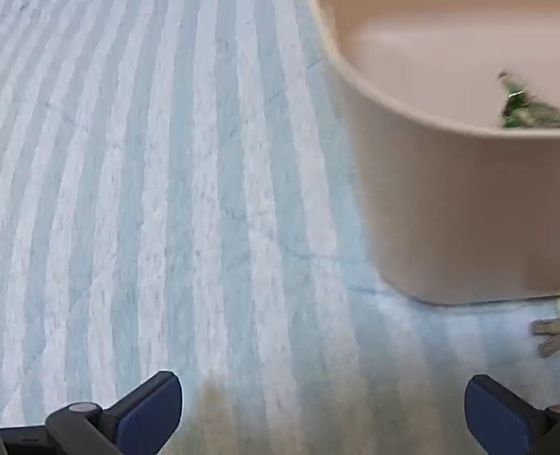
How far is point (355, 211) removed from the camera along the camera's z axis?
21.7 cm

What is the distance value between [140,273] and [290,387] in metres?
0.082

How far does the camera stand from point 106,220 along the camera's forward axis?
0.762 ft

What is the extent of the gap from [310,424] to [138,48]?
0.247m

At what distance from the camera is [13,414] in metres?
0.190

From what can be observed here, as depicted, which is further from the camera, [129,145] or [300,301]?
[129,145]

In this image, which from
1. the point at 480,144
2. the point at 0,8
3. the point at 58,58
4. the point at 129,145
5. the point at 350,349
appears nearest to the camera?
the point at 480,144

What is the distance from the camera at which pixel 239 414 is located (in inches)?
7.04

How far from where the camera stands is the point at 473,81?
25.6 cm

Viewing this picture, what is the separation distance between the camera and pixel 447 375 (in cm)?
17.7

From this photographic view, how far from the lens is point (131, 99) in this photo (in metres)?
0.275

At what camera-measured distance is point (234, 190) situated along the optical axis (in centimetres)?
23.1

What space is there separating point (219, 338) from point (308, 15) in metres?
0.203

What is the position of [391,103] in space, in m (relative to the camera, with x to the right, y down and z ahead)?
(0.023, -0.026, 0.103)

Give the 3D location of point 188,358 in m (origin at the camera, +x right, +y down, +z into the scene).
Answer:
(-0.036, 0.051, 0.193)

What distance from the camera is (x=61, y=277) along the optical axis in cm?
22.1

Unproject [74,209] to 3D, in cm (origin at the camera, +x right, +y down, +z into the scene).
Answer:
(-10.3, -1.0, 24.0)

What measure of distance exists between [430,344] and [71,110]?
9.29 inches

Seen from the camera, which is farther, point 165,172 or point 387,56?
point 387,56

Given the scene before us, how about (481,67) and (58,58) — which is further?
(58,58)

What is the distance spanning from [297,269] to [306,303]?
16 millimetres

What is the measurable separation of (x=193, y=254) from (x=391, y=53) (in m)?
0.160

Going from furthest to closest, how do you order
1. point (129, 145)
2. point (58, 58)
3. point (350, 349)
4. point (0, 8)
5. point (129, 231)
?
point (0, 8)
point (58, 58)
point (129, 145)
point (129, 231)
point (350, 349)
